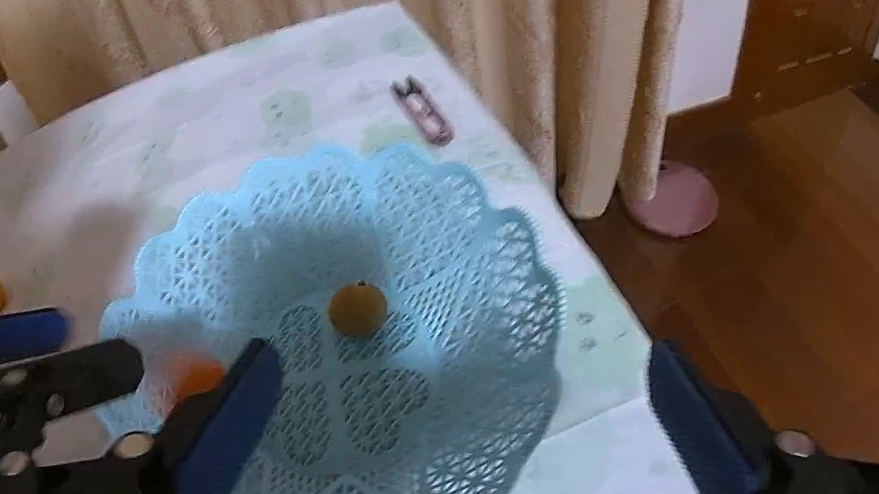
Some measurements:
1. Would it be wrong to deny that the orange fruit located at (198, 375) is to the left of the yellow-green fruit located at (357, 308), from the camera's perspective?
yes
2. To check whether a tray fits between them, you run a ruler from the yellow-green fruit located at (357, 308) toward the orange fruit located at (198, 375). Which way in the picture does it point, right or left?
left
